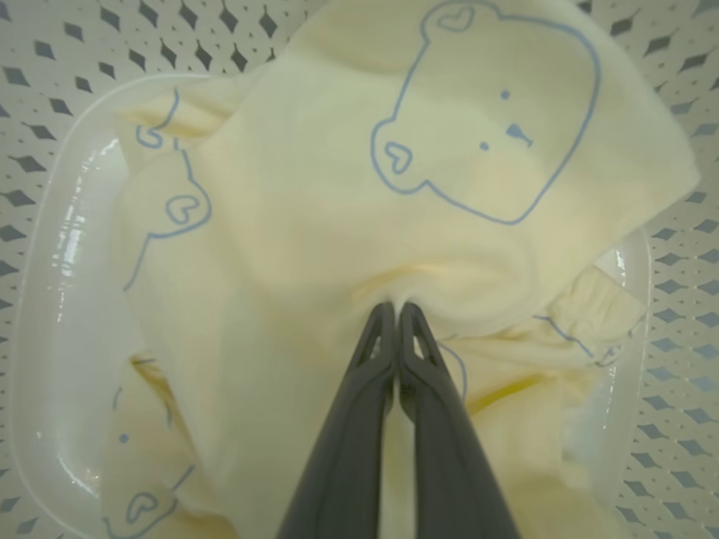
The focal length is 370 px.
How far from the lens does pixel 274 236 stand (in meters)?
0.118

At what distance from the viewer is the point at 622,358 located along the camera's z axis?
0.159 m

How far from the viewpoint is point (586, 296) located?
133 mm

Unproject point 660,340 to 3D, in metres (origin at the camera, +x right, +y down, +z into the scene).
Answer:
(0.134, 0.032, 0.150)

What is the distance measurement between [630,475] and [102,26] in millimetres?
268

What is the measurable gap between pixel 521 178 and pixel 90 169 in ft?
0.520

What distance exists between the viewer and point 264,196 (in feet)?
0.388

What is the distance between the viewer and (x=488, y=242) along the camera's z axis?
0.116 m

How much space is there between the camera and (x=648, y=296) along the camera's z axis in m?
0.155

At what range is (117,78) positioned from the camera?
13.5 centimetres

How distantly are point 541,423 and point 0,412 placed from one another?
0.669 ft

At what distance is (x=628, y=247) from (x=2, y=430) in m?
0.269

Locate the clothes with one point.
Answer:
[445,149]

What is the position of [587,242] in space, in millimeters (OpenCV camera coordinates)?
(78, -9, 119)

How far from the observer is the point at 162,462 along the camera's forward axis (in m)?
0.134
